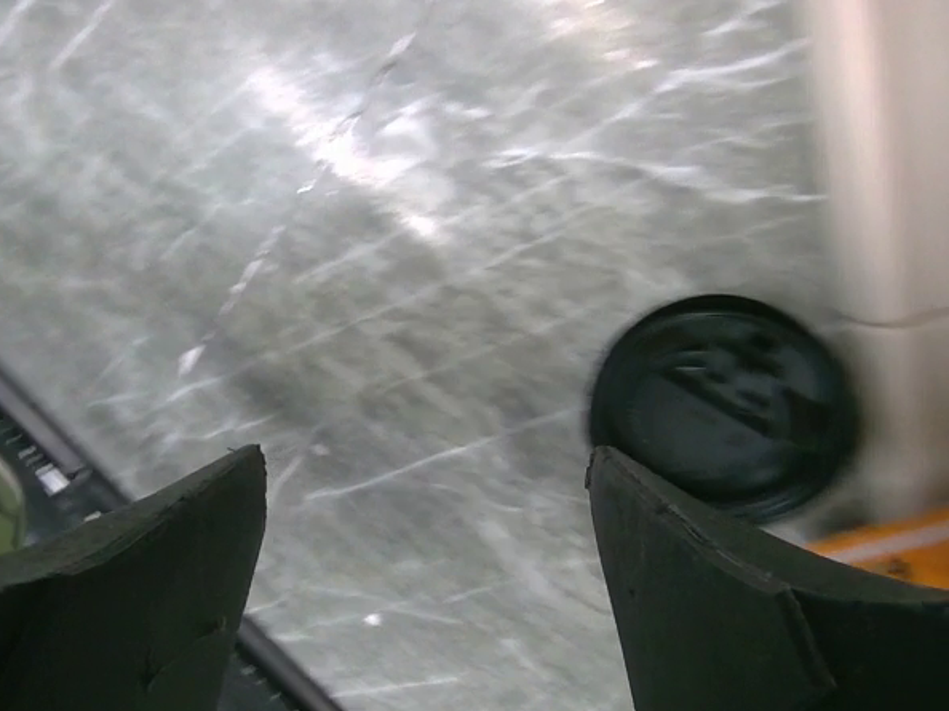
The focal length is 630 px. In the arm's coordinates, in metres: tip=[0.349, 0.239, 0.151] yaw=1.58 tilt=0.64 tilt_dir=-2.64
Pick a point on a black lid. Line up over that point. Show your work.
Black lid: at (719, 392)
Going straight down, the gripper lands at: (545, 328)
Error right in the picture ≈ 0.071 m
Error up in the picture ≈ -0.014 m
Picture right, in the arm's axes = (cos(yaw), sin(yaw)) = (cos(1.58), sin(1.58)) = (-0.009, 1.000)
Picture up, in the arm's axes = (-sin(yaw), cos(yaw)) = (-1.000, -0.009)
Move = error right · picture right + error up · picture up = 0.071 · (-0.009, 1.000) + (-0.014) · (-1.000, -0.009) = (0.013, 0.071) m
Target = tip + move = (0.349, 0.239) + (0.013, 0.071) = (0.362, 0.310) m
Length of the move = √(0.013² + 0.071²) = 0.072 m
Lined up already (within 0.02 m)? 0.072 ≥ 0.02, so no
